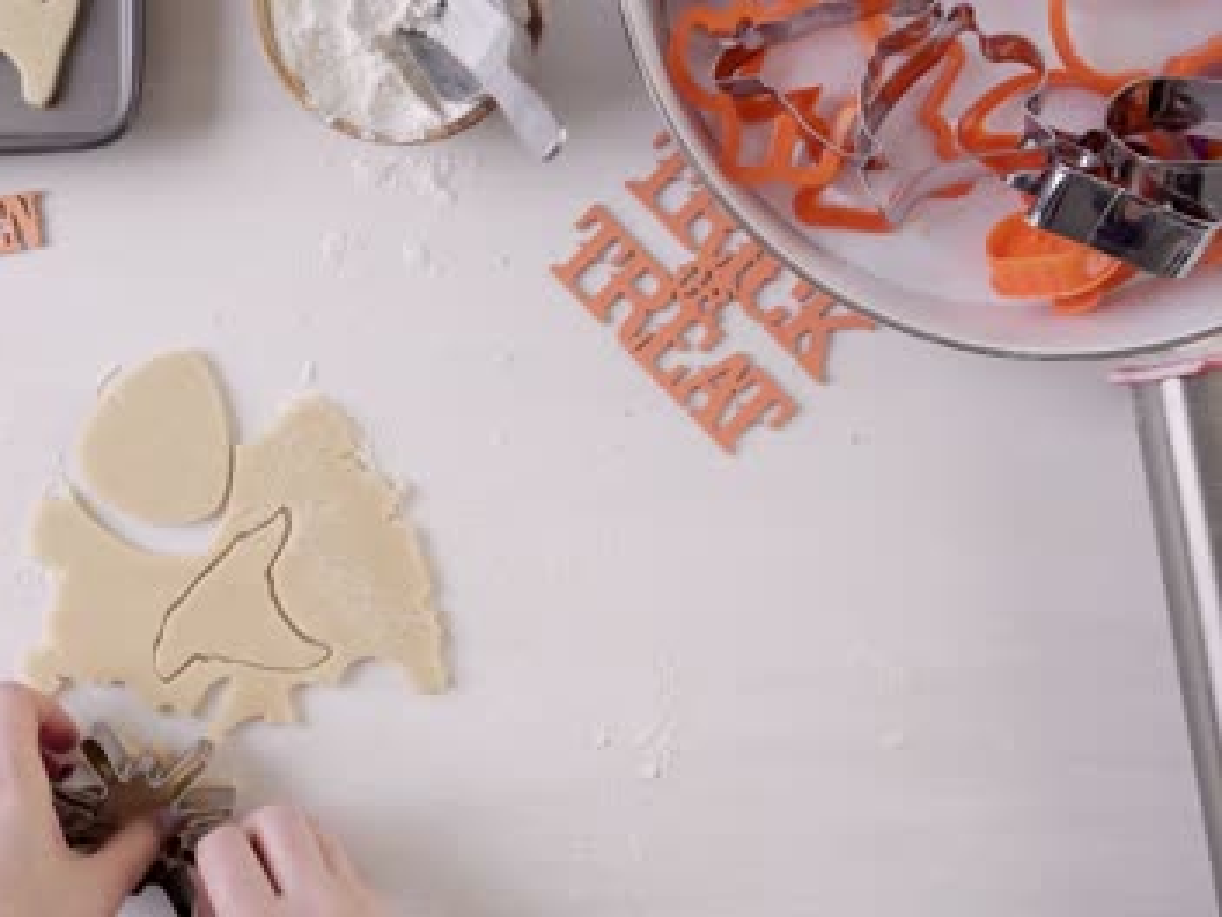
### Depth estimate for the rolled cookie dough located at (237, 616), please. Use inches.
It's about 43.2 inches away.

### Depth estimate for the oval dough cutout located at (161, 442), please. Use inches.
It's about 43.5 inches away.

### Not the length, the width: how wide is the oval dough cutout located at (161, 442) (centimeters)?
Around 6.7 centimeters, I'd say.

